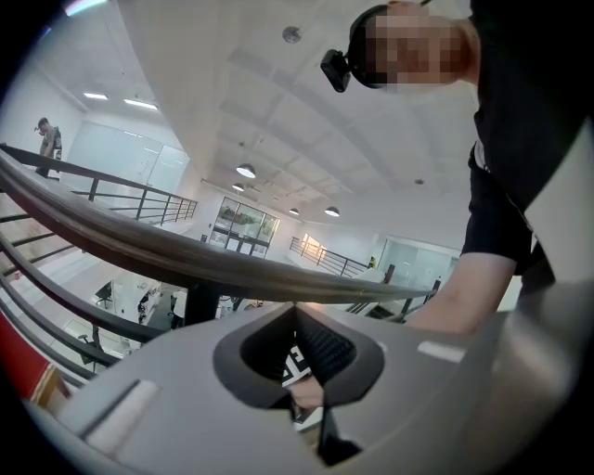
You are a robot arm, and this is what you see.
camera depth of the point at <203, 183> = 5.787 m.
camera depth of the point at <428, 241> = 2.853 m.
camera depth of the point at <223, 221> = 6.712 m.
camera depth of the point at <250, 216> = 7.264 m.
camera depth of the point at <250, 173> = 3.014 m.
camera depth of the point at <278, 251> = 7.954 m.
